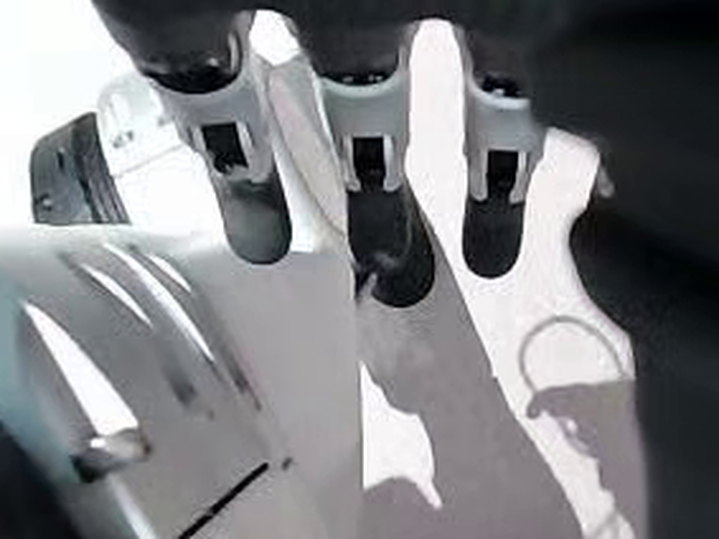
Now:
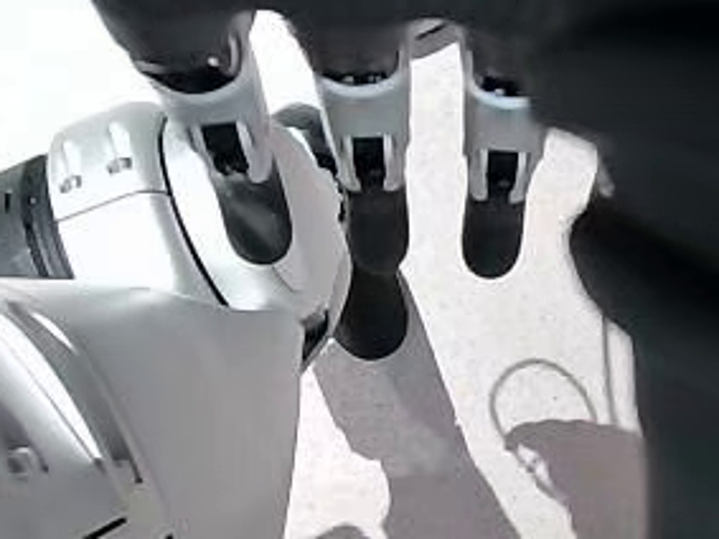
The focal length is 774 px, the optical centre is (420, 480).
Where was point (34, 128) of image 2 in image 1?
[61, 105]
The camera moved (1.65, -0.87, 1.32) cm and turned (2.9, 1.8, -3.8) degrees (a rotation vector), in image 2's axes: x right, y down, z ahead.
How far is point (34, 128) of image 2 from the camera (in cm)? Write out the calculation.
Same point in image 1: (61, 105)
Lens distortion: too large to triangulate
Depth ≈ 59.8 cm
